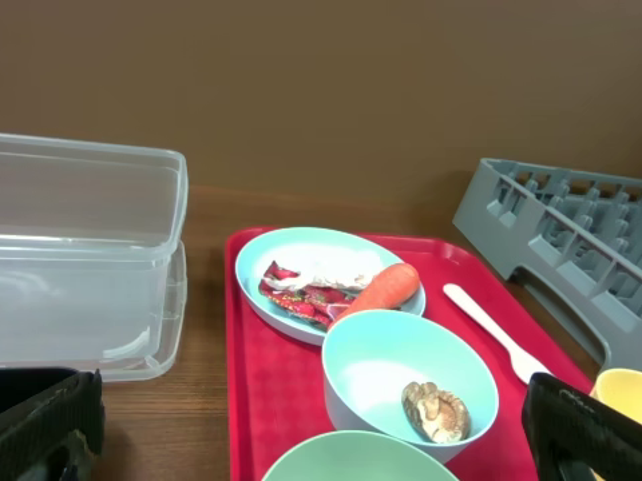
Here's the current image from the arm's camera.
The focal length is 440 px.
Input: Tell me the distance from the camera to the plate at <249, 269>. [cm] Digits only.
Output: 42.3
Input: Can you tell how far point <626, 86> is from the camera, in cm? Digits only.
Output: 63.0
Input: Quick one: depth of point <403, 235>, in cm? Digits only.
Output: 58.1
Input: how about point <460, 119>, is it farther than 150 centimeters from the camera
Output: No.
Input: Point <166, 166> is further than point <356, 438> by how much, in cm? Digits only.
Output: 15.6
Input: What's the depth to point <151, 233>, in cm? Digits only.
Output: 44.2
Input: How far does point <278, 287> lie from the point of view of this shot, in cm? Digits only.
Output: 38.8
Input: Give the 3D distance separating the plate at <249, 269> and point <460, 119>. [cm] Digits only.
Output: 38.7
